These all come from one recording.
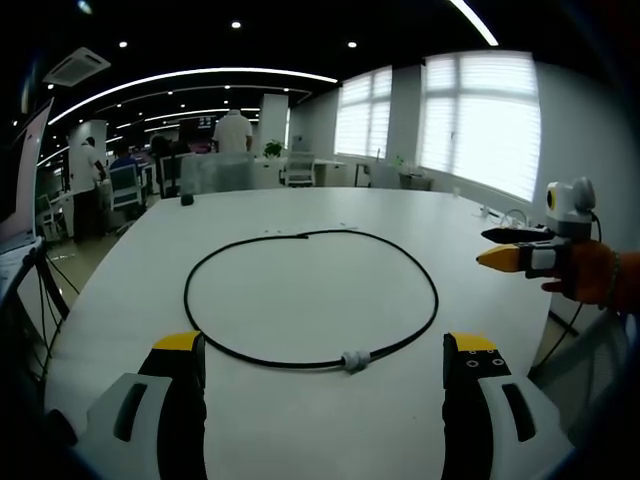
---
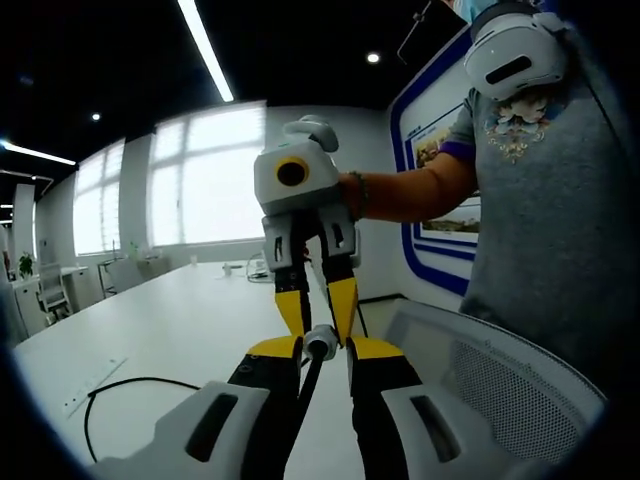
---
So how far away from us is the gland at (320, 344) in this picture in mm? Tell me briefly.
The z-distance from the camera to the gland at (320, 344) is 112mm.

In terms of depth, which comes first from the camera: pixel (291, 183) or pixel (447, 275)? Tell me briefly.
Measured from the camera, the closer of pixel (291, 183) and pixel (447, 275) is pixel (291, 183).

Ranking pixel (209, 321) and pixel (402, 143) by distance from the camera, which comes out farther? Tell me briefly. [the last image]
Depth comparison of pixel (209, 321) and pixel (402, 143): the farther is pixel (402, 143).

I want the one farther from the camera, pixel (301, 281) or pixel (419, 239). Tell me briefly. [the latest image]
Ranking pixel (301, 281) and pixel (419, 239) by depth, the farther comes out as pixel (419, 239).

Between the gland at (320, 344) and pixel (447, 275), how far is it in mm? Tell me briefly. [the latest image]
Pixel (447, 275) and the gland at (320, 344) are 1925mm apart.

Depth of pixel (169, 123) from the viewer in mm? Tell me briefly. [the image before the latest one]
The z-distance from the camera to pixel (169, 123) is 4512mm.

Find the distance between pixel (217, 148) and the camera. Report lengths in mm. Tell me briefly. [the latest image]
Pixel (217, 148) has a depth from the camera of 2398mm.

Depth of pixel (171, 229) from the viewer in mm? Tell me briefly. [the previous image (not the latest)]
Pixel (171, 229) is at a depth of 527mm.

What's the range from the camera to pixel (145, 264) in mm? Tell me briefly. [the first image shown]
The distance from the camera to pixel (145, 264) is 347mm.

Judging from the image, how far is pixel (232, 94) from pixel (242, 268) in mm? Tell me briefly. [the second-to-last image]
The direct distance between pixel (232, 94) and pixel (242, 268) works out to 6696mm.

